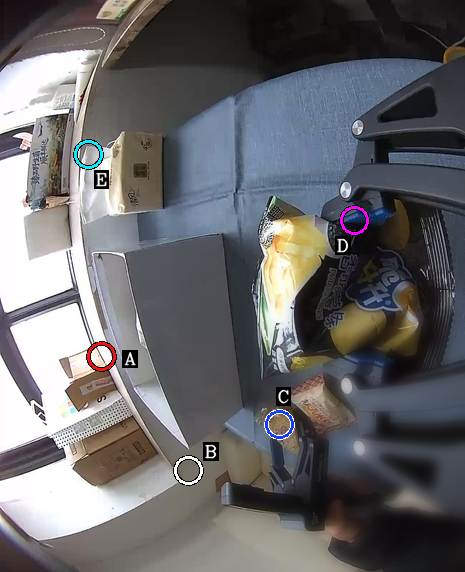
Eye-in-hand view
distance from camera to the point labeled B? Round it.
About 67 cm from the camera.
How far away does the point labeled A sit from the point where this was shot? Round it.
About 72 cm.
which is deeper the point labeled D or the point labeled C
The point labeled C is farther.
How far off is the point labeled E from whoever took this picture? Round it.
Its depth is about 22 cm.
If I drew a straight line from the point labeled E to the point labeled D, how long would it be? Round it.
About 37 cm, straight-line.
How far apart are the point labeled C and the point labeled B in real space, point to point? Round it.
roughly 76 cm
